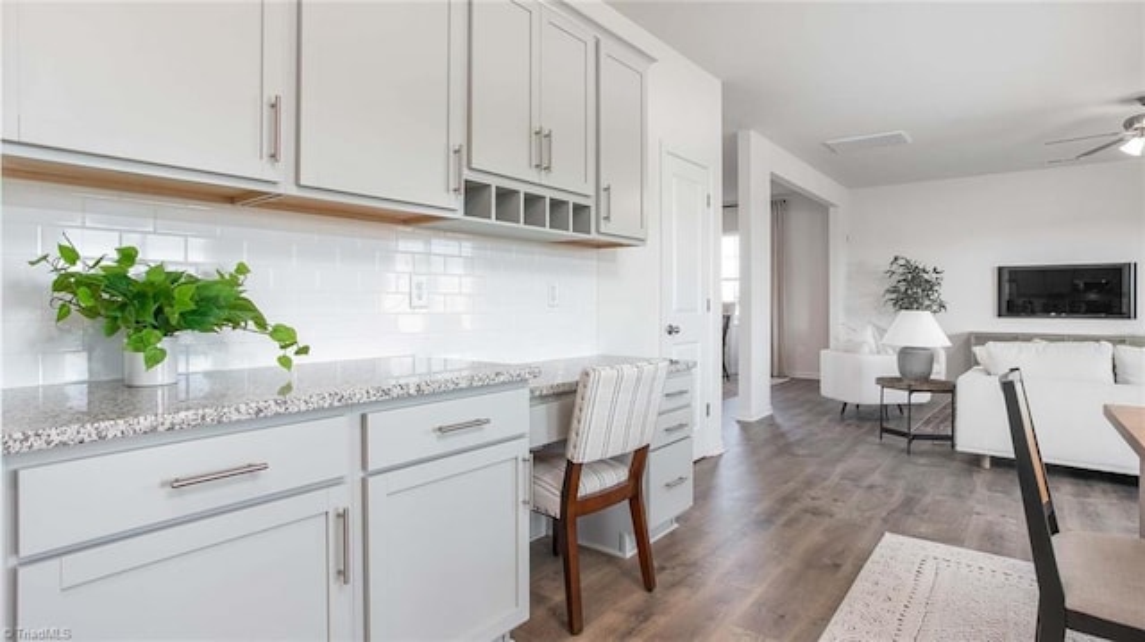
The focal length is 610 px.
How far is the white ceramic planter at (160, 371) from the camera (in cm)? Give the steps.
Edge pixels: (123, 362), (177, 362)
True size ≈ 13.3 cm
Size in pixels = 177 - 123 = 54 px
Distance from the camera = focal length · true size / size in pixels = 610 · 13.3 / 54 = 150.2 cm
